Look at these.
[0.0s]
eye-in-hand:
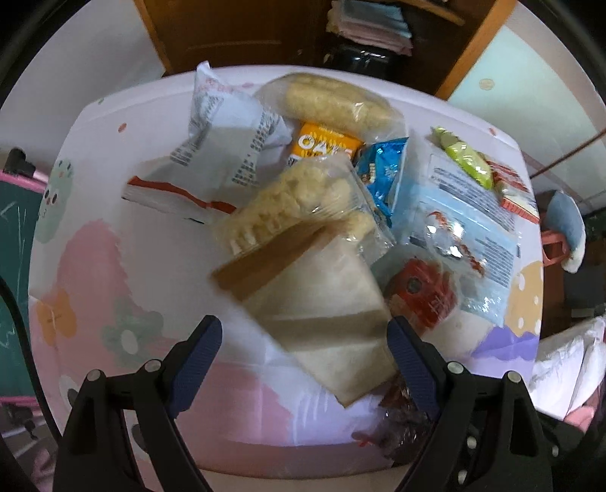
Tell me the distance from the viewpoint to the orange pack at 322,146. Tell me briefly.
That's 5.9 in.

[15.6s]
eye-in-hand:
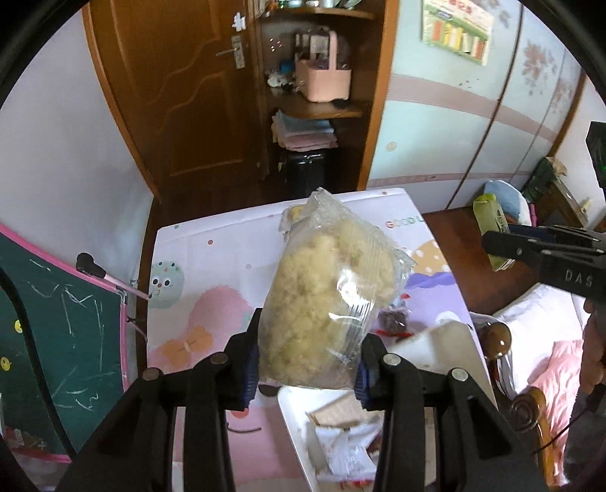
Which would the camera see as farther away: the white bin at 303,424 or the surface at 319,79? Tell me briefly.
the surface at 319,79

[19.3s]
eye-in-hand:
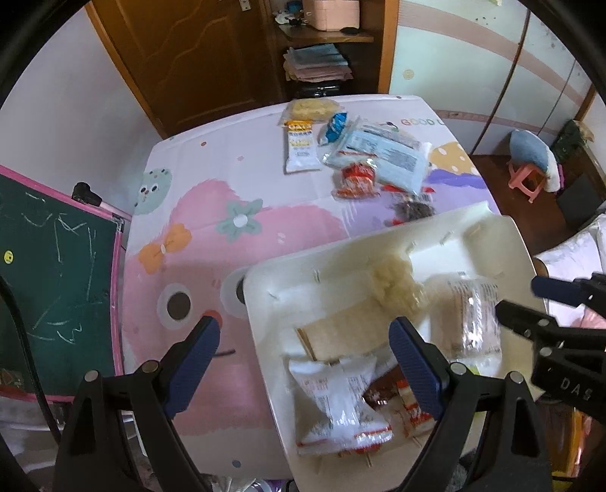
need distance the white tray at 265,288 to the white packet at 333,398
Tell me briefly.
Looks like 5.1 in.

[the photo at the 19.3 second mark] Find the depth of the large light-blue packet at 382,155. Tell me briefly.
12.5 in, roughly.

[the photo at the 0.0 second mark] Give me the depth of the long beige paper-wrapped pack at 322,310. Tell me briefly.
Looks like 4.1 in.

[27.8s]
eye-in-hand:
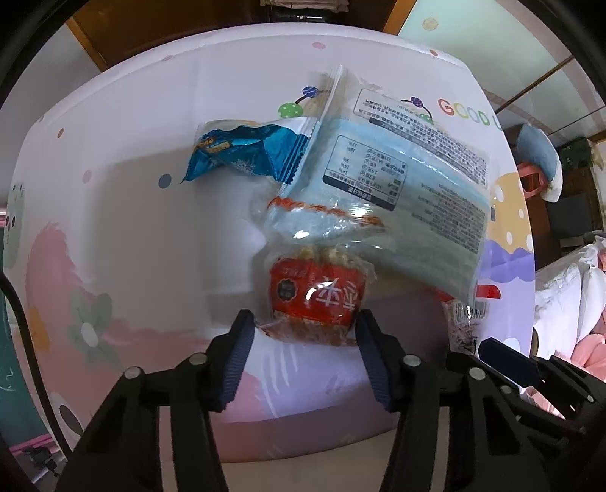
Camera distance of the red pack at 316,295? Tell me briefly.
4.1 in.

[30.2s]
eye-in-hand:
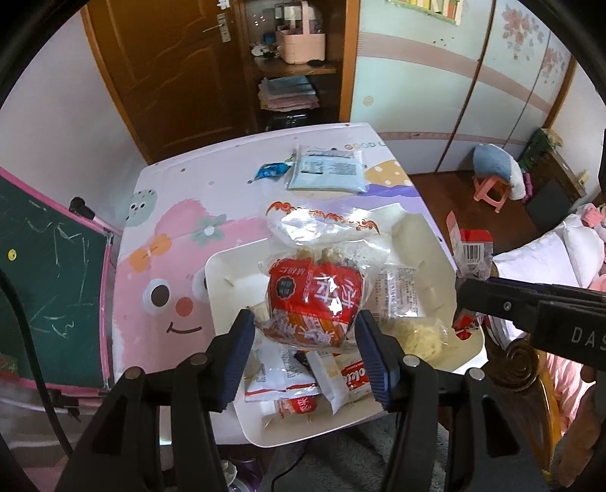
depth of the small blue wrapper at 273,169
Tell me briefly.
I'd estimate 17.4 in.

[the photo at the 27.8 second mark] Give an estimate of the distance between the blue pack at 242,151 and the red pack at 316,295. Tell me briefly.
Estimated: 3.1 in.

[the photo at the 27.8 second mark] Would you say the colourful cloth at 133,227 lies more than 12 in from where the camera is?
no

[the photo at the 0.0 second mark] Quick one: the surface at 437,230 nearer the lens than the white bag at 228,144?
no

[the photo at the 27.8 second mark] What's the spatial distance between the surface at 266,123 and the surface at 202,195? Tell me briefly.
Close to 2.5 in.

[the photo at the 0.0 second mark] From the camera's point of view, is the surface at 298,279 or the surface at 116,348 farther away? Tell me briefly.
It would be the surface at 116,348.

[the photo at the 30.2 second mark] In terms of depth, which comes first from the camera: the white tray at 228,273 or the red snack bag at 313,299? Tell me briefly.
The red snack bag is in front.

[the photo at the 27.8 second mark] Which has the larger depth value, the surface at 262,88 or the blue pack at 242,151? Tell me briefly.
The surface at 262,88 is further away.

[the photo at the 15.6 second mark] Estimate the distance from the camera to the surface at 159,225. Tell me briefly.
53.5 in or so.

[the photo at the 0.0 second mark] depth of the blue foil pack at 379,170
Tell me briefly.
Depth: 5.3 in.

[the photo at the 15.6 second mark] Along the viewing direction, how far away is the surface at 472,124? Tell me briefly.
Estimated at 31.4 in.

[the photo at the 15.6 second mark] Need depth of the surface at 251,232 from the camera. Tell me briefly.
20.0 in.

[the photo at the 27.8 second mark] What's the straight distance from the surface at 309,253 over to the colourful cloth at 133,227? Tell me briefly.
4.7 in

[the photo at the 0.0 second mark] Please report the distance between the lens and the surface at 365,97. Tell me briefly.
5.7 in, roughly.

